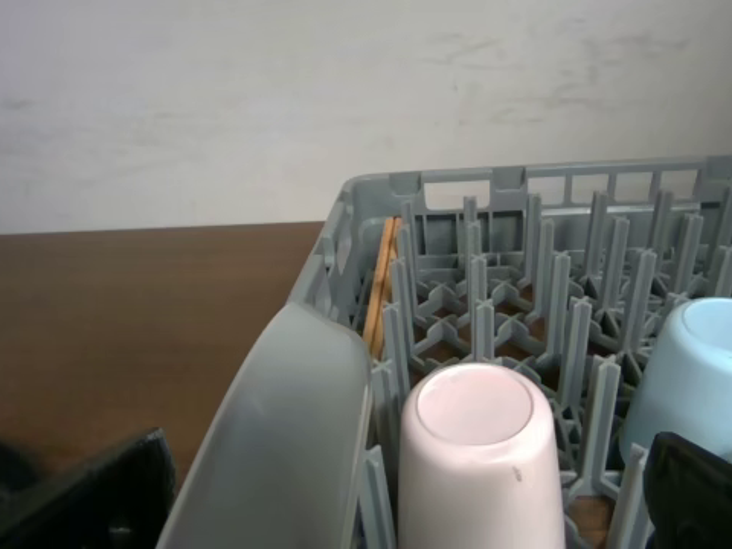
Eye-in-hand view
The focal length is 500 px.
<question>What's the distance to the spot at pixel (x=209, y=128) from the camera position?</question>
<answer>618 mm</answer>
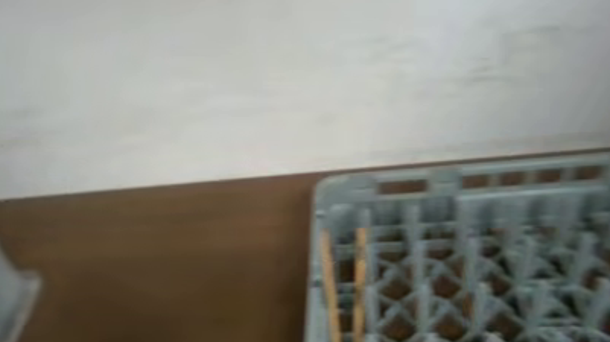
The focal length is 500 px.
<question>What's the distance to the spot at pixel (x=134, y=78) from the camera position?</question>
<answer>687 mm</answer>
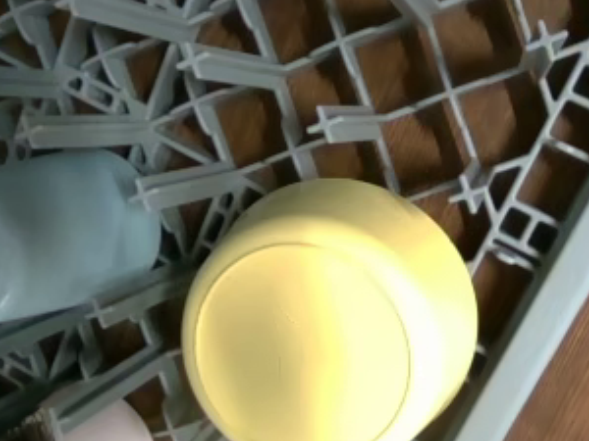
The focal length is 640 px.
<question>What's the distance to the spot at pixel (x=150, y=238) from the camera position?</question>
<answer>313 mm</answer>
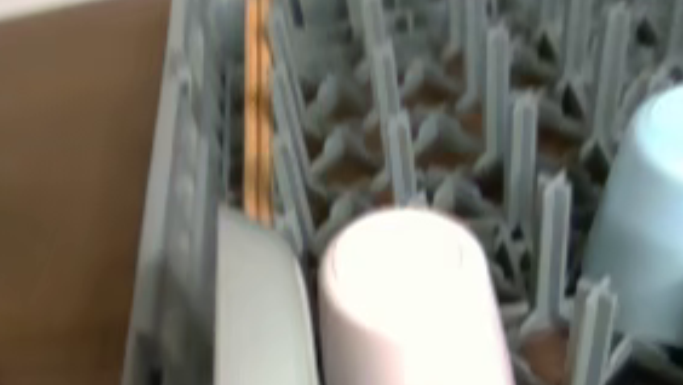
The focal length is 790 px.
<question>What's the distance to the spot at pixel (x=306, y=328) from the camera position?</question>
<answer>186 mm</answer>
